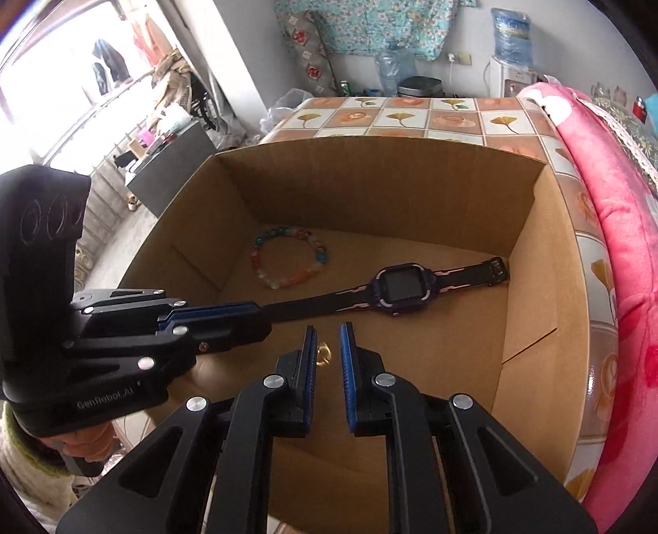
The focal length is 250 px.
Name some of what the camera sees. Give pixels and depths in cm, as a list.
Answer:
- tiled flower-pattern cloth [411, 119]: 37.4 cm
- open cardboard box [370, 193]: 20.7 cm
- dark watch [395, 287]: 20.1 cm

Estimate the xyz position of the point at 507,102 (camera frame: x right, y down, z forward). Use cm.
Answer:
(35.8, -33.4, 31.4)

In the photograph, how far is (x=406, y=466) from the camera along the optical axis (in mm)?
45

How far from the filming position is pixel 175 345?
0.088 meters

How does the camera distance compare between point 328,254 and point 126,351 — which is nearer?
point 126,351

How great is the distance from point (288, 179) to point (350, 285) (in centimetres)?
11.6

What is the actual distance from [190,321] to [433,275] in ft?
0.594

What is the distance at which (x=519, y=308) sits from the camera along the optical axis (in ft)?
0.479

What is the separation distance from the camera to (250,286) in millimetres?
262

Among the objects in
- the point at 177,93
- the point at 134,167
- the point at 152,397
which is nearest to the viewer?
the point at 152,397

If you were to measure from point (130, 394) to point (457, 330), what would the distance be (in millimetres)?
212

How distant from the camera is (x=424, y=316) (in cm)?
19.5

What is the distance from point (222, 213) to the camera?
10.06 inches

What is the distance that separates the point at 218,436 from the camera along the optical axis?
63mm

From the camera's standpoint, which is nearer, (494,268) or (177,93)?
(494,268)

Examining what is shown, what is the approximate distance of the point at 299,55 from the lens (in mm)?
1271

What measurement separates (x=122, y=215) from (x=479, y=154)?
104.10 inches

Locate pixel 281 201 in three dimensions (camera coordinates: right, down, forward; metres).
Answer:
(-0.048, -0.074, 0.259)
